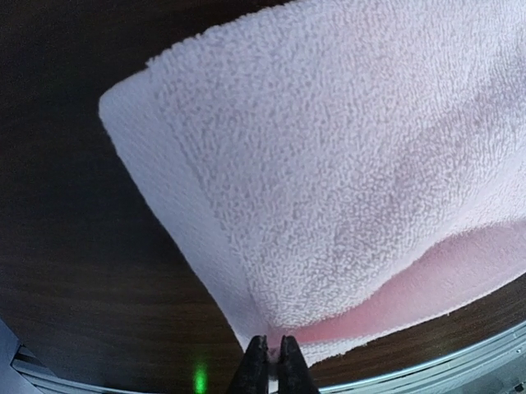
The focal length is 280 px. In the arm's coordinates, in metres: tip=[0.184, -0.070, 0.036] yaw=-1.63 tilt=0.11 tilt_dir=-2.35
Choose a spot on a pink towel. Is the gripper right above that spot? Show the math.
Pink towel: pixel (324, 149)
Spot straight below the gripper: (269, 316)
Gap right in the picture ≈ 0.018 m
Gap up in the picture ≈ 0.066 m
Picture right, in the arm's axes = (cos(yaw), sin(yaw)) = (cos(-1.63), sin(-1.63)) = (-0.059, -0.998)
Picture up, in the arm's axes = (-sin(yaw), cos(yaw)) = (0.998, -0.059)
Move = gap right × picture right + gap up × picture up = 0.018 × (-0.059, -0.998) + 0.066 × (0.998, -0.059) = (0.065, -0.022) m
New position = tip + move = (0.184, -0.070) + (0.065, -0.022) = (0.249, -0.092) m
Distance to move = √(0.065² + (-0.022)²) = 0.069 m
Lined up (within 0.02 m)? 0.069 ≥ 0.02, so no
